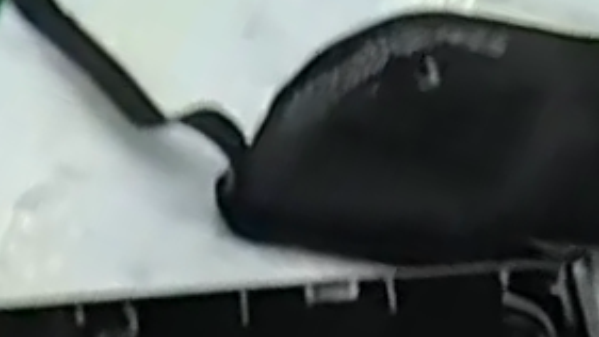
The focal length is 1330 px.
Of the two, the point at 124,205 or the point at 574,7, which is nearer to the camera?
the point at 124,205

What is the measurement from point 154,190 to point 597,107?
0.728 feet

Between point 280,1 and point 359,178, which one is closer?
point 359,178

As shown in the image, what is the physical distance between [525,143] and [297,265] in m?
0.125

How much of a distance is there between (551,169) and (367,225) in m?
0.092

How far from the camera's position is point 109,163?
2.232 ft

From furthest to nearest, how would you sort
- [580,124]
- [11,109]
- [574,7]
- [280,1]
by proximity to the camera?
[574,7], [280,1], [11,109], [580,124]

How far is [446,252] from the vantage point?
64.8 cm

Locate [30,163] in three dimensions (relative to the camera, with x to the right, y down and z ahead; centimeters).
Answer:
(-13.8, -0.3, 68.1)

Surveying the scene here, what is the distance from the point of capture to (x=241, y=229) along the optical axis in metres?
0.655

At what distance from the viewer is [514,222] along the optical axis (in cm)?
64.5

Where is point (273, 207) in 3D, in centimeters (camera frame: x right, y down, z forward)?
(-1.3, 1.9, 64.9)

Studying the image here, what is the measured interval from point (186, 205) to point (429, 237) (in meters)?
0.122

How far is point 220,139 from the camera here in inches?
25.99

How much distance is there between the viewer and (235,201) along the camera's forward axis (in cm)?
65.1

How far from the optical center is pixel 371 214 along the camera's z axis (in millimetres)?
649

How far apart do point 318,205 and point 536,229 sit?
4.15 inches

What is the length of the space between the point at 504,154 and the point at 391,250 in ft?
0.235

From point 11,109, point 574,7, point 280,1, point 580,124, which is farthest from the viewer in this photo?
point 574,7

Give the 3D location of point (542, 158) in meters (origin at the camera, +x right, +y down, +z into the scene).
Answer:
(0.116, -0.005, 0.636)

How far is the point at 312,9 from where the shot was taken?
31.38 inches

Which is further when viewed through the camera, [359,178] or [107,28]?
[107,28]

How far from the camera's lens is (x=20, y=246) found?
65.3cm
